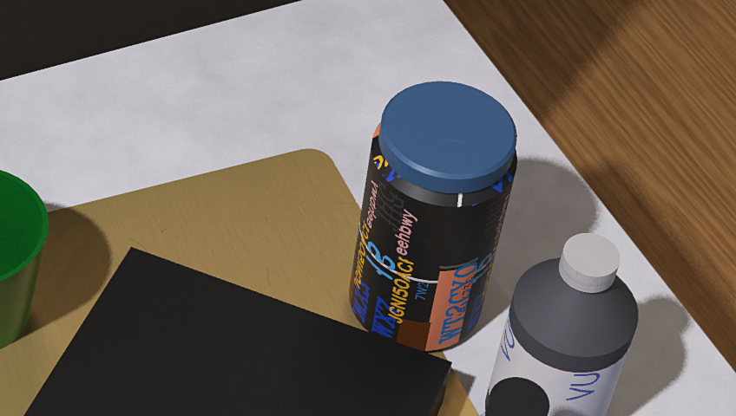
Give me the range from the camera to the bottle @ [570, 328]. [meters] 0.906 m.
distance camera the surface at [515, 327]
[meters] 0.927 m.
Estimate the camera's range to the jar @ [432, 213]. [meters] 0.927 m.
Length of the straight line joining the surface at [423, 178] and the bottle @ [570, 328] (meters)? 0.110 m.
